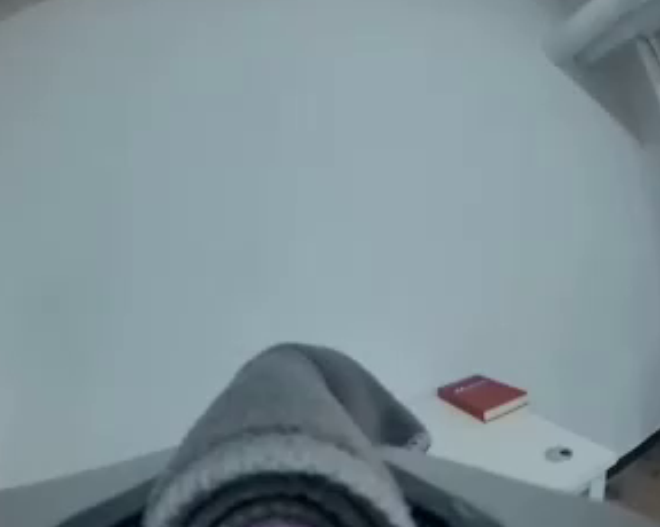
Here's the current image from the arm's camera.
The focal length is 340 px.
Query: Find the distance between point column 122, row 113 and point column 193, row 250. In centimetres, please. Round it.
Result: 56 cm
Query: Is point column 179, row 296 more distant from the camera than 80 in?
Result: no
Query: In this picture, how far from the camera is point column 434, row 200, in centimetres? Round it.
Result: 120 cm
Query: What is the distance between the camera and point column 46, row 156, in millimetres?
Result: 952 mm
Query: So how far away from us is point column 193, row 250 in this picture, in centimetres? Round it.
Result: 103 cm
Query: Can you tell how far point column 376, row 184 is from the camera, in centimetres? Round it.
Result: 116 cm
